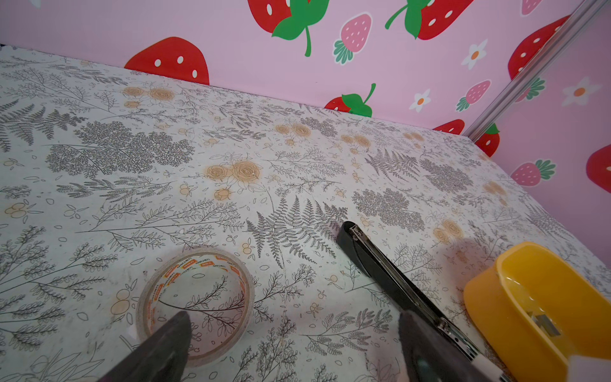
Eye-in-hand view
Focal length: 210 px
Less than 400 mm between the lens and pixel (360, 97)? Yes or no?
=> no
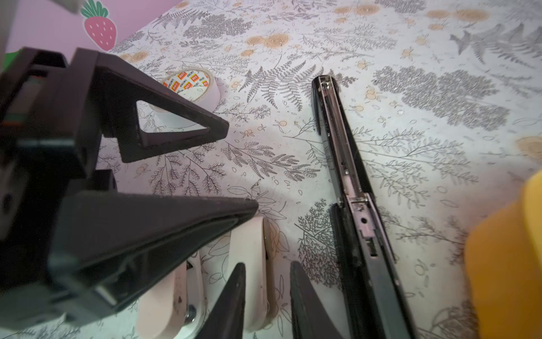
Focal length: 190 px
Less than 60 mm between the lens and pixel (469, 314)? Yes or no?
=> no
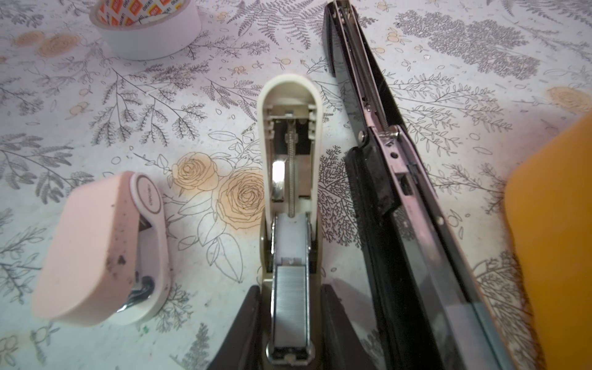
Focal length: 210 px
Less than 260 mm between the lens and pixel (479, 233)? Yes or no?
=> yes
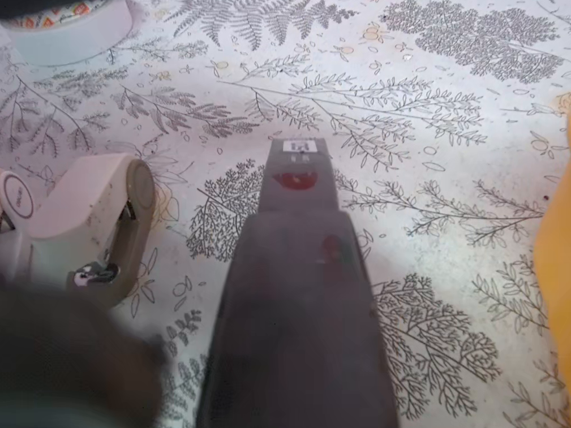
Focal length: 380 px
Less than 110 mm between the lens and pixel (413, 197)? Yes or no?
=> no
